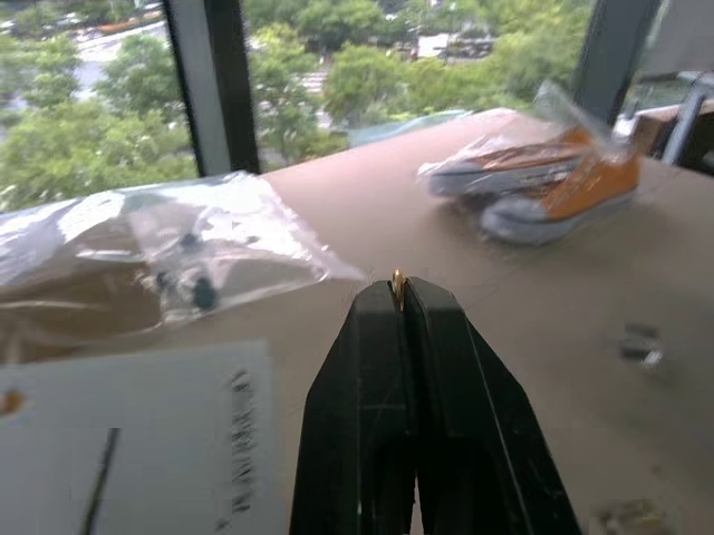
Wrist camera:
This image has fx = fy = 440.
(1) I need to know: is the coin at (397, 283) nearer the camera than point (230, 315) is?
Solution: yes
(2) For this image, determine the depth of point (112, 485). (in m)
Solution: The depth is 0.148 metres.
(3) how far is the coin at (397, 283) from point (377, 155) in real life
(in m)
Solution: Around 0.682 metres.
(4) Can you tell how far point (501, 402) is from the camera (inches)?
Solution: Somewhere near 2.5 inches.
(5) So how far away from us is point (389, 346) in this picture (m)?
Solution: Around 0.070 metres.
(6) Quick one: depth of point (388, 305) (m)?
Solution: Looks like 0.082 metres.
